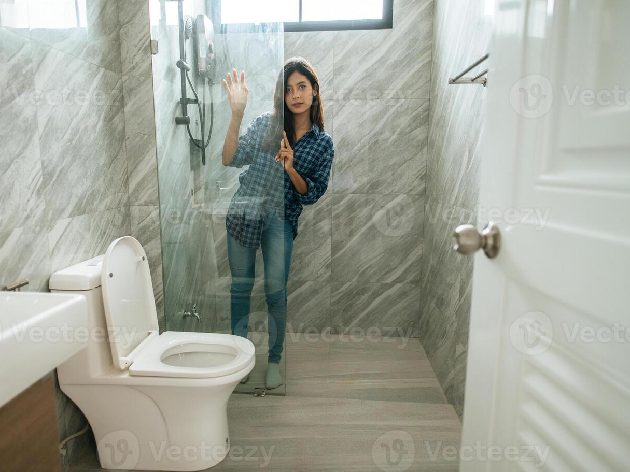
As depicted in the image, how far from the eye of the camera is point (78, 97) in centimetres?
164

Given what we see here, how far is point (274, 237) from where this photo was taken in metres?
2.09

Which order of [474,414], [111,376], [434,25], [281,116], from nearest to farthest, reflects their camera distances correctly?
1. [474,414]
2. [111,376]
3. [281,116]
4. [434,25]

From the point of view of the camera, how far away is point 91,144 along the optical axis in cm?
174

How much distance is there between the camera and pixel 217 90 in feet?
6.26

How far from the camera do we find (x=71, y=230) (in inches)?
63.1

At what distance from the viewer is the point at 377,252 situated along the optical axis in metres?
2.79

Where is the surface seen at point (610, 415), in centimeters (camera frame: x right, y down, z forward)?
(34, 21, 51)

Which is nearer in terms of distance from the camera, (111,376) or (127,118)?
(111,376)

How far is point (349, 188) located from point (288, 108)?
79 centimetres

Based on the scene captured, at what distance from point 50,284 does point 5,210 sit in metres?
0.32

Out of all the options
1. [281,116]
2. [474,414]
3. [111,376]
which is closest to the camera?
[474,414]

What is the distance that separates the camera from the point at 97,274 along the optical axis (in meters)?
1.51

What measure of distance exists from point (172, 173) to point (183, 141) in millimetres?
170

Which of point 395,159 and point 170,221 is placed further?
point 395,159

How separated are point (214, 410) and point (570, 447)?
1.30 m

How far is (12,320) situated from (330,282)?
2.00 m

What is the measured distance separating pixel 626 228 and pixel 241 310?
71.1 inches

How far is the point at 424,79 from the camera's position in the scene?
2.60m

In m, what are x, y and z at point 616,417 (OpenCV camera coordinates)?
(0.34, 0.21, 0.50)

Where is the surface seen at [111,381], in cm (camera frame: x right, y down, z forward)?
(-74, 53, 150)

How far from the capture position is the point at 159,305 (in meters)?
2.17

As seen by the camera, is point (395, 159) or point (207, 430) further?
point (395, 159)
